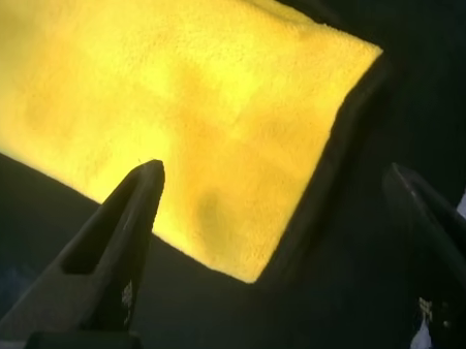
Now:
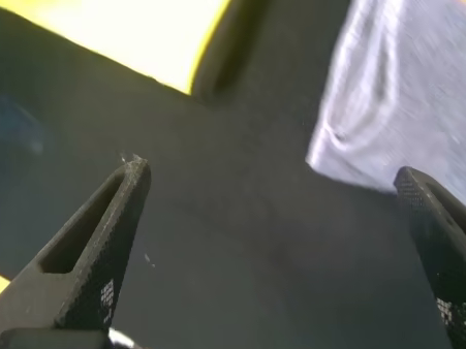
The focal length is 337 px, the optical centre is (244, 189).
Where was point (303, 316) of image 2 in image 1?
out of view
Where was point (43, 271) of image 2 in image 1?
on the gripper
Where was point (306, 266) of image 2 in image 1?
out of view
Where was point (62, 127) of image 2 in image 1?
hidden
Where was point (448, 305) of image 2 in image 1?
on the gripper
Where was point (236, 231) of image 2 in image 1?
out of view
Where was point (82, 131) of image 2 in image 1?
hidden
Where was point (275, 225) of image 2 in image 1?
out of view
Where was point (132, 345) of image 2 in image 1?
out of view
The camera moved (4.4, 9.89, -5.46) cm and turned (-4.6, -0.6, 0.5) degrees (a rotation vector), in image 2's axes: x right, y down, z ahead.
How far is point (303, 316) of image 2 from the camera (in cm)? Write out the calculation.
Same point in image 1: out of view, so can't triangulate
Depth by eye ≈ 26.8 cm
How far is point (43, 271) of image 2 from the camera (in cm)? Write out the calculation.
Same point in image 1: it moves with the camera, so can't triangulate
Depth by eye ≈ 7.8 cm
